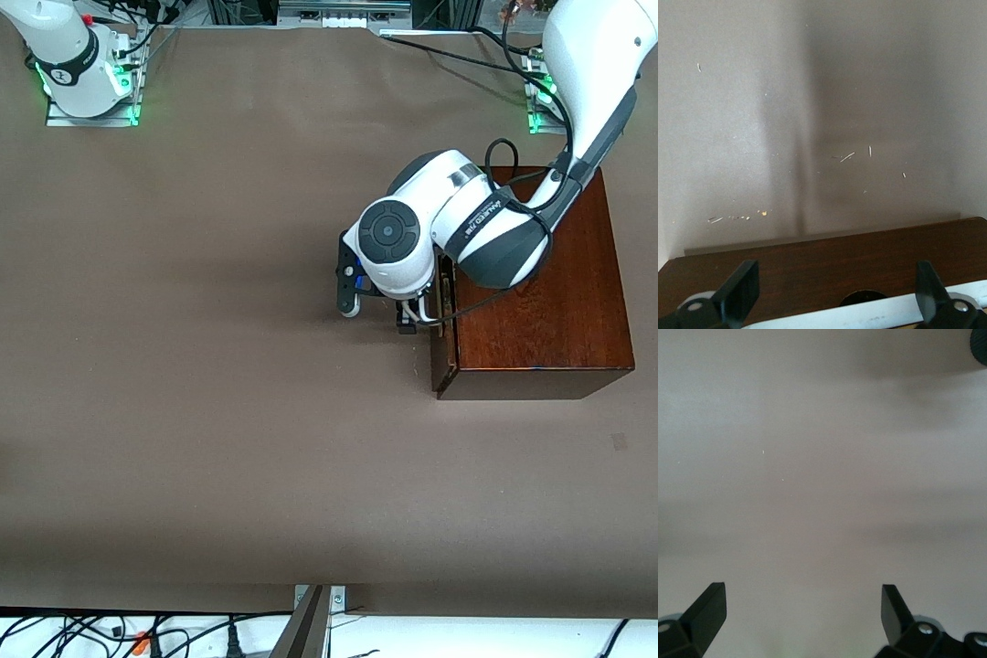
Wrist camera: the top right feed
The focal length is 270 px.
1. 3 centimeters forward along the gripper axis — would that still leave it short of the drawer @ (837, 270)? (yes/no)
Yes.
2. does the gripper's pointing line pass within 2 centimeters of the drawer @ (837, 270)
(yes/no)
No.
